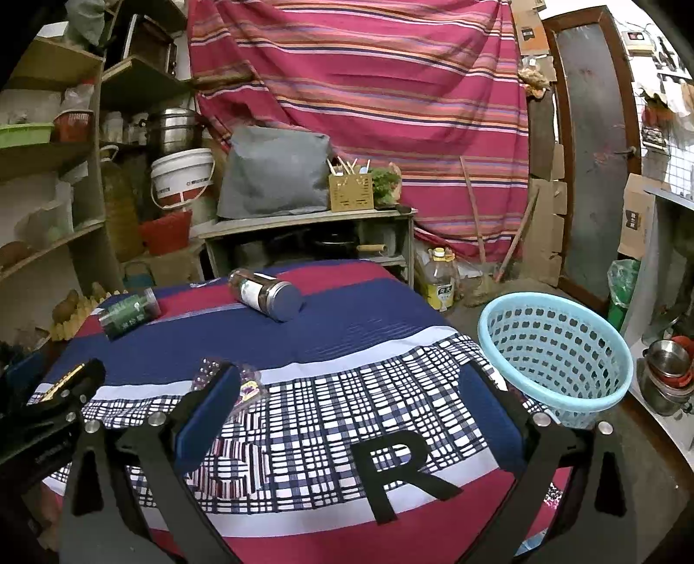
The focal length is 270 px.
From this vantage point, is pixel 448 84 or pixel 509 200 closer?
pixel 448 84

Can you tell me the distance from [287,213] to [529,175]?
1.53 metres

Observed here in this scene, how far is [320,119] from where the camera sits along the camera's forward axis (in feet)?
3.50

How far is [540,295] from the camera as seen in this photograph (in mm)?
363

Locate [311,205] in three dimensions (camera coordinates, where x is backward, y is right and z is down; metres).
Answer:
(-0.935, -0.134, -0.288)

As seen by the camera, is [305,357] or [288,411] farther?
[305,357]

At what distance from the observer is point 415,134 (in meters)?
1.16

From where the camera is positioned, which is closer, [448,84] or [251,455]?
[251,455]

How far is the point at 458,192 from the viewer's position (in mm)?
1332

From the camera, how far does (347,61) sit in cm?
93.0

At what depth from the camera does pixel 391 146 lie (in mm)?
1173

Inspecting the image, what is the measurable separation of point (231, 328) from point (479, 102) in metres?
1.61

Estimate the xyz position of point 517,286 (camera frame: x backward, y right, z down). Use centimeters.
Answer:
(-147.2, 108.9, 0.6)

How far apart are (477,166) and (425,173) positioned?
343 millimetres

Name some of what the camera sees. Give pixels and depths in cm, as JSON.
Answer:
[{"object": "blue basket", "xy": [555, 356], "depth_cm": 35.9}]

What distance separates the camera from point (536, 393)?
196mm

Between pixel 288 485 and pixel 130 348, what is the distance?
362mm

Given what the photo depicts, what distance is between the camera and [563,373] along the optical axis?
341 mm
